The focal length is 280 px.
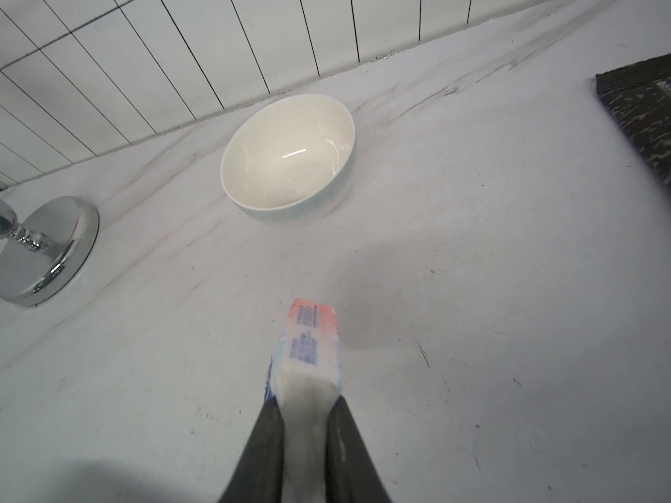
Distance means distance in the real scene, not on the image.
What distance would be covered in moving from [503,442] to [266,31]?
468 millimetres

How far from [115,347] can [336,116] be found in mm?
297

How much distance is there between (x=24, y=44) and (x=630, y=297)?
0.683 m

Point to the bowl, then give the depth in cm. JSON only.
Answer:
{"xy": [287, 156], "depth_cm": 30.4}

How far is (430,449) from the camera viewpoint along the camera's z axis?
177 mm

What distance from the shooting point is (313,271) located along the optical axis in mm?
248

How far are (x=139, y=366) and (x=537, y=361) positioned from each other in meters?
0.312

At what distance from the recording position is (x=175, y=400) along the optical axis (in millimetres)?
222

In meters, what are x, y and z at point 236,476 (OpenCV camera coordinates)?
(-0.022, 0.046, 0.060)

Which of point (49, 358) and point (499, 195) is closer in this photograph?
point (499, 195)

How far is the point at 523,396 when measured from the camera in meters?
0.181

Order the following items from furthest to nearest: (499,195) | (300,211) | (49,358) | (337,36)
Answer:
(337,36) → (49,358) → (499,195) → (300,211)

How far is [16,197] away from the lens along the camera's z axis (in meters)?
0.447

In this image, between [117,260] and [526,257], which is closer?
[526,257]

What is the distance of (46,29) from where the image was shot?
328 mm

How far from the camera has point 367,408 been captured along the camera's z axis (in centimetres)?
19.2

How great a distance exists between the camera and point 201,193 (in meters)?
0.330

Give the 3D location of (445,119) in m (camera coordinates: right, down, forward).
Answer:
(0.105, -0.121, 0.290)
